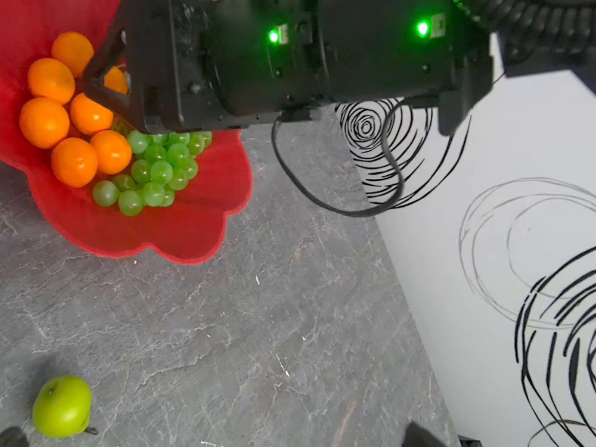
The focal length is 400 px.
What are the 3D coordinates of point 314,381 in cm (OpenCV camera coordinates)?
(1.2, 15.4, 43.3)

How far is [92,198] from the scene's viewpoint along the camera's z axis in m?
0.28

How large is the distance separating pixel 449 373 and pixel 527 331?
135 millimetres

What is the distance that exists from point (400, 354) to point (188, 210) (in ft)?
1.32

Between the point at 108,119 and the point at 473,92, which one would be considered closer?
the point at 473,92

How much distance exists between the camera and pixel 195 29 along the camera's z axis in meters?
0.18

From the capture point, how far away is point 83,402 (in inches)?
8.37

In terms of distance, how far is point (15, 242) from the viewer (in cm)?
23.2

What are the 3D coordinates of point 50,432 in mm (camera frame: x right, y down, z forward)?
(-139, 110, 203)

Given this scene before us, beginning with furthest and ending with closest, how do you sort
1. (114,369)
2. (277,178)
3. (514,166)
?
(514,166) → (277,178) → (114,369)

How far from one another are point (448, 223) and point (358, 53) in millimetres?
584

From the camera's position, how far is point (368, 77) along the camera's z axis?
0.563 feet

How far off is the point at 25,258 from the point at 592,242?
0.68m

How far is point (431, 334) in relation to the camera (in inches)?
28.90

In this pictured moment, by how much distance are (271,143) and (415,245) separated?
0.34 m

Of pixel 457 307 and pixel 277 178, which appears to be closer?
pixel 277 178

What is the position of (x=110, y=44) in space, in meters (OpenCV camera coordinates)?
(-0.103, -0.092, 0.201)

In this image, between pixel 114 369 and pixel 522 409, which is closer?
pixel 114 369

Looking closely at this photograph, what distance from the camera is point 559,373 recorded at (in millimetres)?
651

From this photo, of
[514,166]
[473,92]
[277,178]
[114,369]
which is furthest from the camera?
[514,166]

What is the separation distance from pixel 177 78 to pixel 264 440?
298 mm

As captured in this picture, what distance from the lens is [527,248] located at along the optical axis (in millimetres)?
657

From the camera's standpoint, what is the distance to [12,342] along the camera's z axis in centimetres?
21.3
